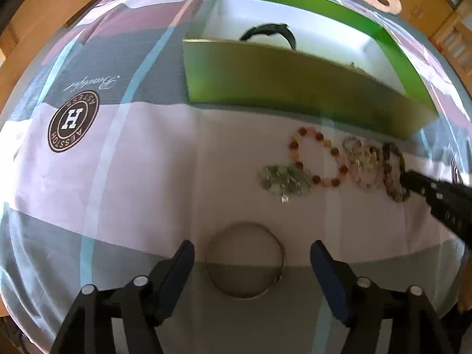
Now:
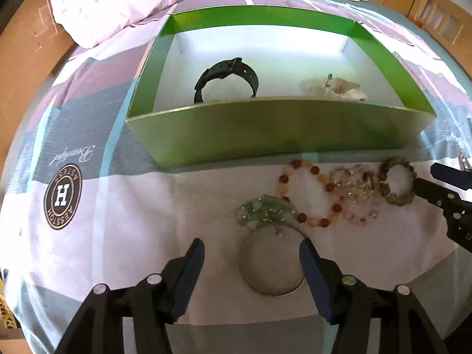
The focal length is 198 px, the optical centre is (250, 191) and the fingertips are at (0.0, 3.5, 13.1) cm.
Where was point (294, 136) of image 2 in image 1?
[316, 100]
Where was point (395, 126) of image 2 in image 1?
[402, 115]
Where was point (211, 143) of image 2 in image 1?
[247, 86]
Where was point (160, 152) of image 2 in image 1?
[198, 83]
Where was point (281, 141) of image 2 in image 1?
[305, 101]
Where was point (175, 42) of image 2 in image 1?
[217, 4]
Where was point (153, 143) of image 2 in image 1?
[197, 72]
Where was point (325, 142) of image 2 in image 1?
[342, 112]
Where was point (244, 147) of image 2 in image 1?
[275, 98]
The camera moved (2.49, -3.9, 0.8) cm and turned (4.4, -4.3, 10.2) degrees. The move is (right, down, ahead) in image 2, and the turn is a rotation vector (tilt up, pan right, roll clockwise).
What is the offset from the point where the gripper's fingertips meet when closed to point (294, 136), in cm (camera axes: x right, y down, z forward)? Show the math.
Same point in image 1: (316, 100)
Lens distortion: too large to triangulate
Depth ≈ 15.3 cm
Right of the camera ≈ 3.5 cm
Down from the camera ≈ -4.4 cm
Offset = (right, down, depth) - fingertips = (3.5, -4.4, 15.3) - (0.0, 3.5, 13.1) = (3.5, -7.9, 2.2) cm
Between the fingers? no
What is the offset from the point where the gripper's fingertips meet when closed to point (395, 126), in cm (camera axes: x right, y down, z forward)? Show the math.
Same point in image 1: (402, 115)
Lens distortion: too large to triangulate
Depth ≈ 14.2 cm
Right of the camera ≈ 13.8 cm
Down from the camera ≈ -6.2 cm
Offset = (right, down, depth) - fingertips = (13.8, -6.2, 14.2) - (0.0, 3.5, 13.1) = (13.8, -9.7, 1.1) cm
Between the fingers? no
